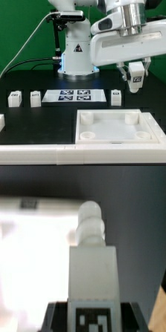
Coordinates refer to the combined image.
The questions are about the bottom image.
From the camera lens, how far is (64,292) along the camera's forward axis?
0.686 ft

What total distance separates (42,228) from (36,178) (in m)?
0.04

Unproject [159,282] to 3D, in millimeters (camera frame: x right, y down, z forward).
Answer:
(161, 42, 251)

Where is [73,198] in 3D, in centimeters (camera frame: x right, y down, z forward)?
(-1.5, -4.1, 17.3)

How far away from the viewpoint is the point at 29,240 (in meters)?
0.18

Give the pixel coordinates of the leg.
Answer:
[93,270]

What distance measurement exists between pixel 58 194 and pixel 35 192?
0.03m

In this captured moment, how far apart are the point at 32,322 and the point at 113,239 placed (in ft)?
0.55

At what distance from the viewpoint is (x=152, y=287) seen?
25.1cm

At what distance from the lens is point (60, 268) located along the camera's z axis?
0.643 ft

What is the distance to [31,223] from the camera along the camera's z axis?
6.72 inches

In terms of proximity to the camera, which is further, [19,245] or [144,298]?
[144,298]

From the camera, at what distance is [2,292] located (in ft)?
0.62

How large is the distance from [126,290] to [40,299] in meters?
0.17

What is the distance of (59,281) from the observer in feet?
0.66

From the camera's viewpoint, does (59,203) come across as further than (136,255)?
No

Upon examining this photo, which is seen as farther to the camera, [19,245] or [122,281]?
[122,281]

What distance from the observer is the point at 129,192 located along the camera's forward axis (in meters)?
0.18
